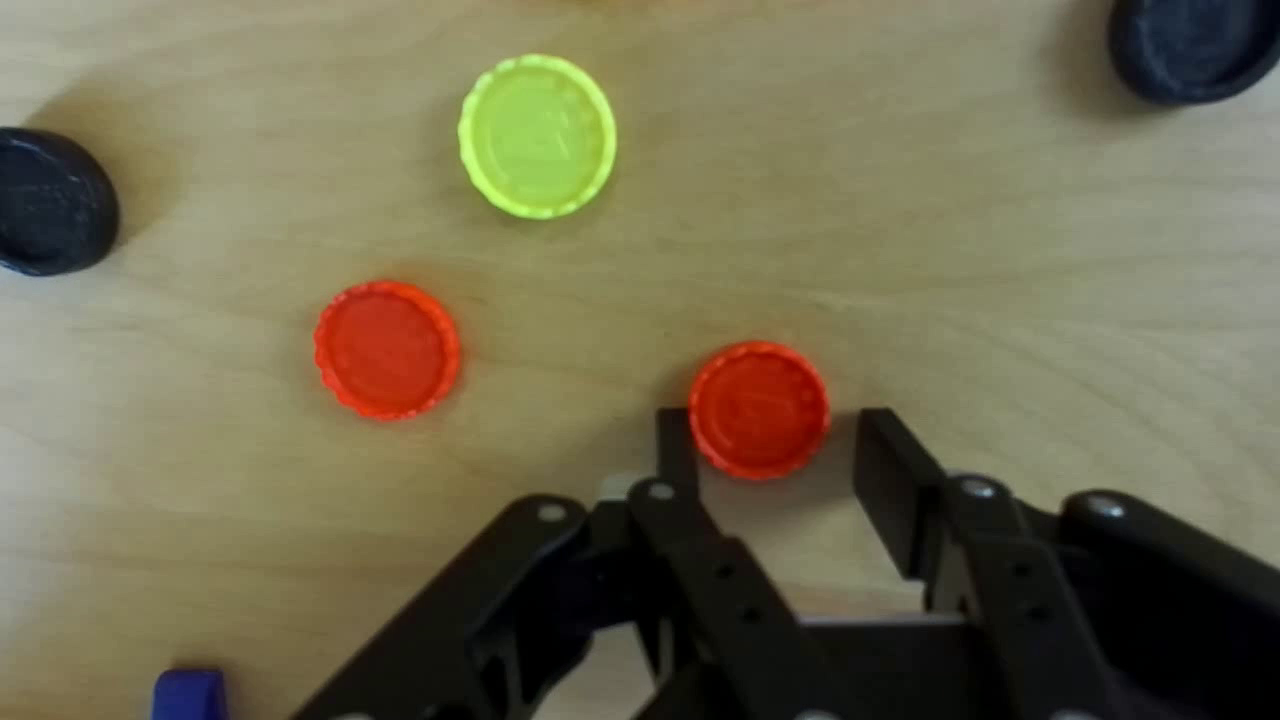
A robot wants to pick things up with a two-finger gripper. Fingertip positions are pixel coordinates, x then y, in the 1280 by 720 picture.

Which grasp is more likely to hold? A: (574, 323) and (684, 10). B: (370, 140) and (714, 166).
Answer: B

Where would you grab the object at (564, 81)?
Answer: [[525, 267], [559, 5]]

